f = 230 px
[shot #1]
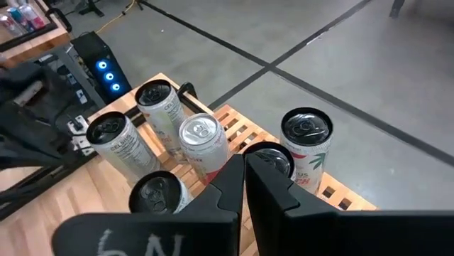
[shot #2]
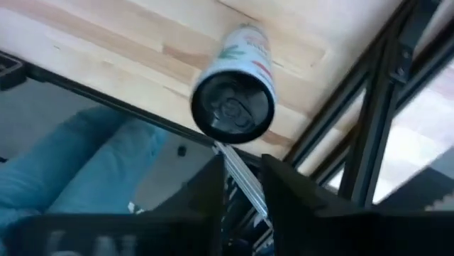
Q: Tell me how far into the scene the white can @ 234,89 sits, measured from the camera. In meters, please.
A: 0.144 m
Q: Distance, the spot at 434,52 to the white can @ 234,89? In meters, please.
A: 0.233 m
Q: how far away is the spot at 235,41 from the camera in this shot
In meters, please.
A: 0.180 m
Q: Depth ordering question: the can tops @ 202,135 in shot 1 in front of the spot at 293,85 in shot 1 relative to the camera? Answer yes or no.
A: yes
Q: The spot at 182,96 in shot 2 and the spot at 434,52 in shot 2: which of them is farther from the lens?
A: the spot at 182,96 in shot 2
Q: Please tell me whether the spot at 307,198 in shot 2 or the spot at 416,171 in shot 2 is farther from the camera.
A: the spot at 416,171 in shot 2
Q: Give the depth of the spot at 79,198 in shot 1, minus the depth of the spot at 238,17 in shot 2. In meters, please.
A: 0.348 m
